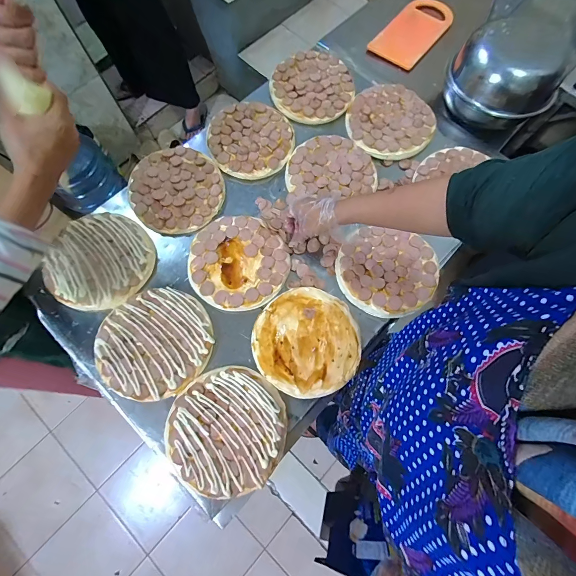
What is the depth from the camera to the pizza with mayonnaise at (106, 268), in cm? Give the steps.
Edges: (43, 262), (156, 261)
Actual size parallel to the image plane ~ 22.4 cm
Size in the image = sqrt((156 - 43)**2 + (262 - 261)**2) = 113 px
Focal length ~ 310 px
Depth = focal length * actual size / size in the image = 310 * 22.4 / 113 = 61.5 cm
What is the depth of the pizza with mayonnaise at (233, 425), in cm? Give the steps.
Edges: (227, 366), (227, 499)
Actual size parallel to the image plane ~ 22.6 cm
Size in the image = 499 - 366 = 133 px
Depth = focal length * actual size / size in the image = 310 * 22.6 / 133 = 52.7 cm
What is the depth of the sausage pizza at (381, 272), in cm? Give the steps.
Edges: (335, 270), (440, 270)
Actual size parallel to the image plane ~ 21.0 cm
Size in the image = 440 - 335 = 105 px
Depth = focal length * actual size / size in the image = 310 * 21.0 / 105 = 62.0 cm
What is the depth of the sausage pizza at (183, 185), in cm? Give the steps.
Edges: (128, 190), (225, 190)
Actual size parallel to the image plane ~ 21.0 cm
Size in the image = 225 - 128 = 97 px
Depth = focal length * actual size / size in the image = 310 * 21.0 / 97 = 67.1 cm
